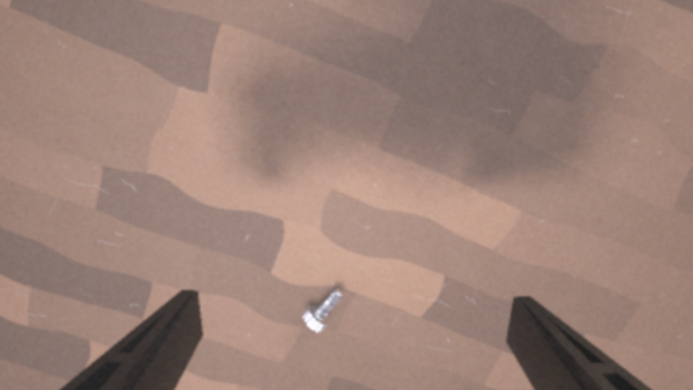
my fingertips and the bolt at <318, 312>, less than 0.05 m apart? no
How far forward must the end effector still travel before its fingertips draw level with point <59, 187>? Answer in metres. around 0.093 m
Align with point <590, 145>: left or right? right
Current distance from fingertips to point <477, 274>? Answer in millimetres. around 128 mm
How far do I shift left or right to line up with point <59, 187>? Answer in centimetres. 15.1 cm left
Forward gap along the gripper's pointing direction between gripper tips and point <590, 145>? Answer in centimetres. around 10.0 cm
